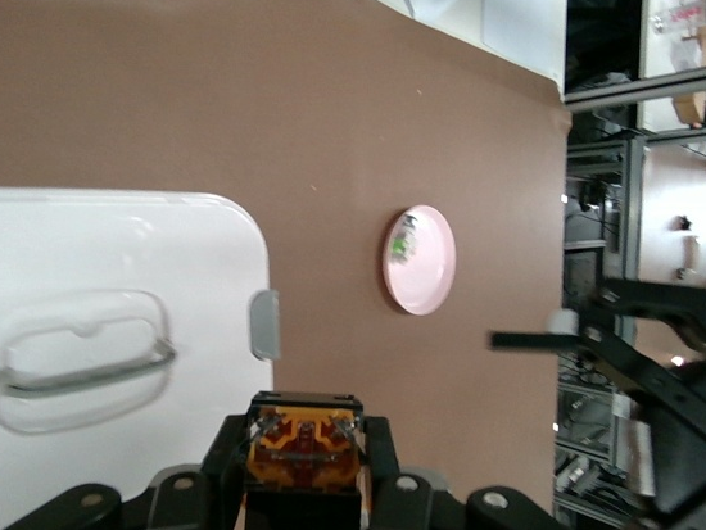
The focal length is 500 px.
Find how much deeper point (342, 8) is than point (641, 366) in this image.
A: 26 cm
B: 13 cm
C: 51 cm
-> C
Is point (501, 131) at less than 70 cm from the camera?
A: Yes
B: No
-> B
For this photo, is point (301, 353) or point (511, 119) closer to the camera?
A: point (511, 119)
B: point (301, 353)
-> B
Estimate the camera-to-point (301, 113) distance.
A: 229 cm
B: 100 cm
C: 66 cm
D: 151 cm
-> C
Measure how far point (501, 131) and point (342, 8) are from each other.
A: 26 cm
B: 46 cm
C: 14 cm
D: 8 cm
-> B
